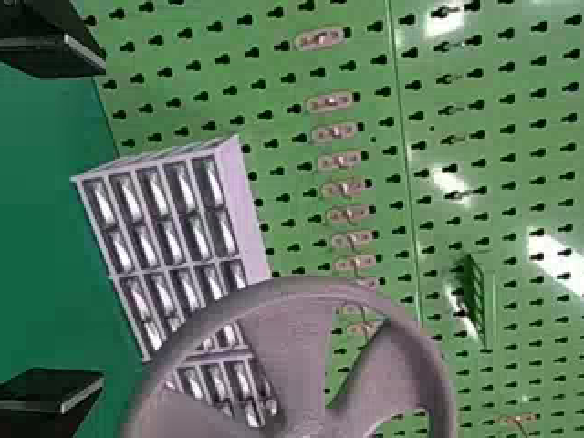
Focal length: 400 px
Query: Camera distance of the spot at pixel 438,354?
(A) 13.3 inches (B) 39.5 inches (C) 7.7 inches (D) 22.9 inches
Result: (A) 13.3 inches
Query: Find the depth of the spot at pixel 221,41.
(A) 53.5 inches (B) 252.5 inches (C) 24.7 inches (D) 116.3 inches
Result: (C) 24.7 inches
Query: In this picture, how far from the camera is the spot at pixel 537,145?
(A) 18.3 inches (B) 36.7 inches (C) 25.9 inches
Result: (C) 25.9 inches
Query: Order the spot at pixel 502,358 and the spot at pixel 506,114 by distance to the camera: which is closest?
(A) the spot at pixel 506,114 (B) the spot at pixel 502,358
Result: (A) the spot at pixel 506,114
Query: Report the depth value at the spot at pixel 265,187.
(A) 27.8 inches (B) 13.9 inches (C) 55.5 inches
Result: (A) 27.8 inches
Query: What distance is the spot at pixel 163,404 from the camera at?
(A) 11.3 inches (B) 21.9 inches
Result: (A) 11.3 inches
